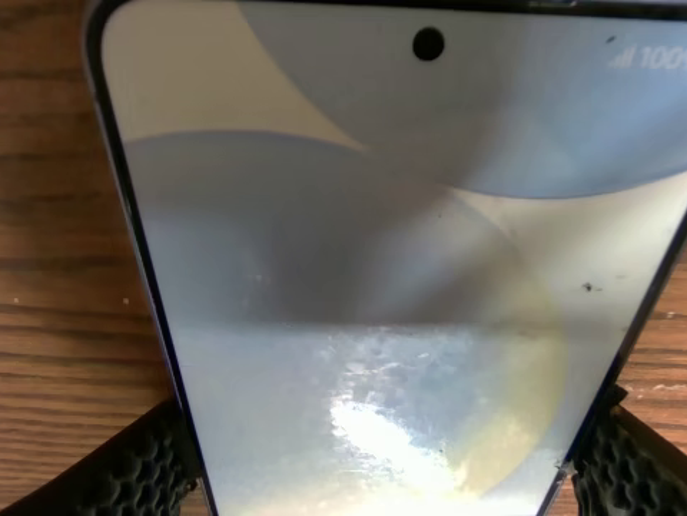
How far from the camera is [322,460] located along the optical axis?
84mm

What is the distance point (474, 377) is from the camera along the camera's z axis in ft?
0.235

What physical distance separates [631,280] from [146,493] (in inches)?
3.15

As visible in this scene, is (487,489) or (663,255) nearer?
(663,255)

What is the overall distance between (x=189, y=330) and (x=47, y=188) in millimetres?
30

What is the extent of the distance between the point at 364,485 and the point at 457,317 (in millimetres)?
43

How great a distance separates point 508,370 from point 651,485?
0.023 metres

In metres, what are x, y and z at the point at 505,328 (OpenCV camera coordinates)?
(0.023, 0.010, 0.066)

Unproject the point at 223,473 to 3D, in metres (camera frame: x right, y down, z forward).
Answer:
(-0.023, 0.041, 0.089)

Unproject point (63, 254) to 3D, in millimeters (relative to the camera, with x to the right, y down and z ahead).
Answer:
(-45, -1, 76)

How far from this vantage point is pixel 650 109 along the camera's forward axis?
0.049m

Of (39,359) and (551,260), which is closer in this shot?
(551,260)

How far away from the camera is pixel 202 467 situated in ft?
0.296

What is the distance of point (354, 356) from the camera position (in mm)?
70

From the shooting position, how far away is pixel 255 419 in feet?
0.260

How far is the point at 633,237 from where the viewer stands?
5.8cm

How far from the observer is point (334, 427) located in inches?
3.12

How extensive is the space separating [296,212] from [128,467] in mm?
45

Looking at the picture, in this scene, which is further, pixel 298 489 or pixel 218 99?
pixel 298 489

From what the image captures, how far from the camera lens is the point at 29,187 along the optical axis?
0.070 metres

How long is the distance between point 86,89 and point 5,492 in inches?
4.41
